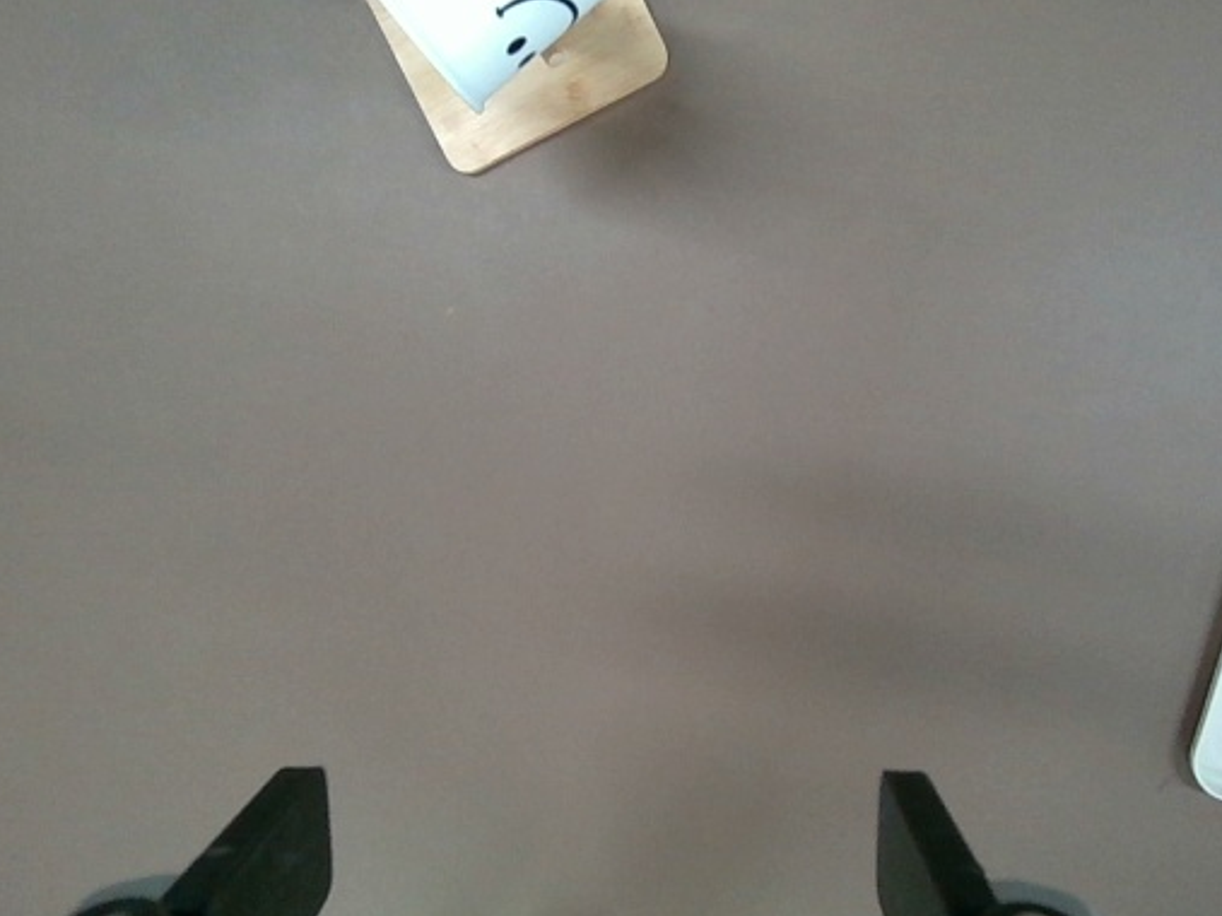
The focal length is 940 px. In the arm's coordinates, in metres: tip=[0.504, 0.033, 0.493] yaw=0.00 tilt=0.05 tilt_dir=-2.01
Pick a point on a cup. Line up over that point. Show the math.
Cup: at (480, 1)
Where the gripper would land: (665, 459)
Offset right in the picture ~ -0.059 m
Offset up in the picture ~ 0.210 m
Picture right, in the arm's axes = (cos(yaw), sin(yaw)) = (cos(0.00), sin(0.00)) = (1.000, 0.000)
Picture up, in the arm's axes = (-sin(yaw), cos(yaw)) = (0.000, 1.000)
Move = offset right * picture right + offset up * picture up = -0.059 * (1.000, 0.000) + 0.210 * (0.000, 1.000) = (-0.059, 0.210) m
Goal = tip + move = (0.504, 0.033) + (-0.059, 0.210) = (0.445, 0.243) m
Distance to move = sqrt((-0.059)**2 + 0.210**2) = 0.218 m
Lined up before the move (within 0.02 m)? 0.218 >= 0.02, so no
